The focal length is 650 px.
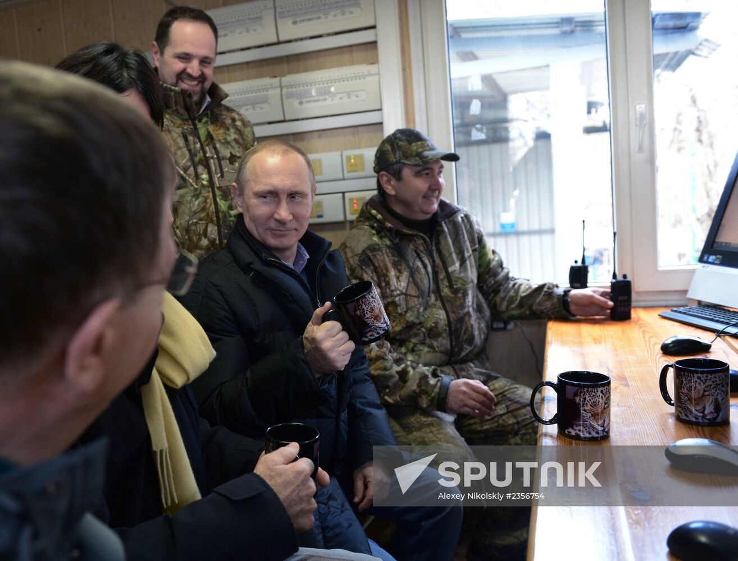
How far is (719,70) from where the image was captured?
2.63m

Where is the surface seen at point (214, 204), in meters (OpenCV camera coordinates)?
(-0.56, -0.27, 2.32)

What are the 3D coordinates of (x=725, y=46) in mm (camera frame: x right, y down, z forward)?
(1445, -949, 2613)

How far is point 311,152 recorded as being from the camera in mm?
3000

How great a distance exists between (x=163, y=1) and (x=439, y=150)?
162 cm

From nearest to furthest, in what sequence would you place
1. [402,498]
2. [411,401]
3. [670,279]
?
1. [402,498]
2. [411,401]
3. [670,279]

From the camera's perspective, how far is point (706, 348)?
68.5 inches

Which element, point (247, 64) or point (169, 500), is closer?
point (169, 500)

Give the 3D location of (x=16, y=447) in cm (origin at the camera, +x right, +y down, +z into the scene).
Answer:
(-27, 13, 49)

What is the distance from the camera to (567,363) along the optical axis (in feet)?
5.81

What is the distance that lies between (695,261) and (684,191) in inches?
11.8

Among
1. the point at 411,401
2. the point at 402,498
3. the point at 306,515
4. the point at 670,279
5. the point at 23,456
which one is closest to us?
the point at 23,456

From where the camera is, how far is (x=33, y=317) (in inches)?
17.7

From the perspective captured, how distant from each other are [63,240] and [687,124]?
2801 mm

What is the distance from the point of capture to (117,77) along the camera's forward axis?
4.64ft

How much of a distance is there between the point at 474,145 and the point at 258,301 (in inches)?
62.9

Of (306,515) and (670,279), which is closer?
(306,515)

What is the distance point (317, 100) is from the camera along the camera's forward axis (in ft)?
9.67

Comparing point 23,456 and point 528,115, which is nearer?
point 23,456

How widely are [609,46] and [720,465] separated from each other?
7.32 feet

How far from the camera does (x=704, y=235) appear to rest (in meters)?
2.74

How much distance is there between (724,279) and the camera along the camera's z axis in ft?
7.42

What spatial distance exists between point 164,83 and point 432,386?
143 centimetres
